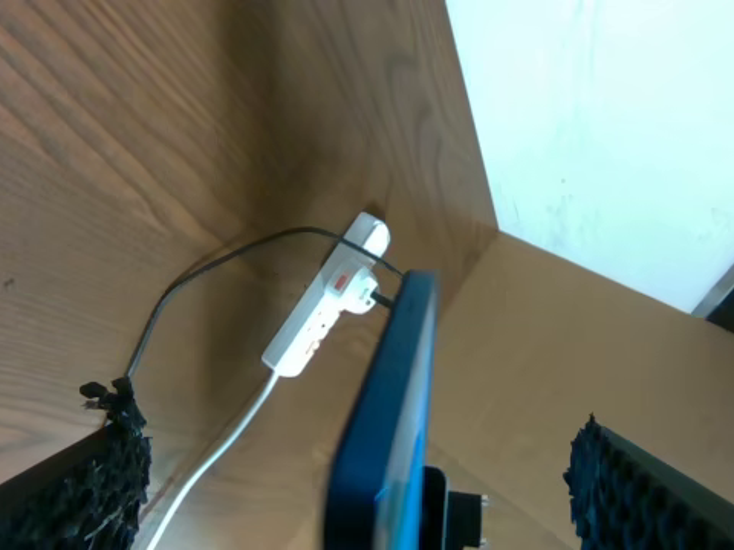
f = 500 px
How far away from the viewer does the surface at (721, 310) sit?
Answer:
78.1cm from the camera.
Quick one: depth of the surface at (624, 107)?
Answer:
The surface at (624, 107) sits about 49.1cm away.
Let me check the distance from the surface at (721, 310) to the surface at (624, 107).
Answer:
My estimate is 47.6cm.
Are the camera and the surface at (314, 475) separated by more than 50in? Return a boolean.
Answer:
False
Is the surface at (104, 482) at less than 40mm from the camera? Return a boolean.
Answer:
False
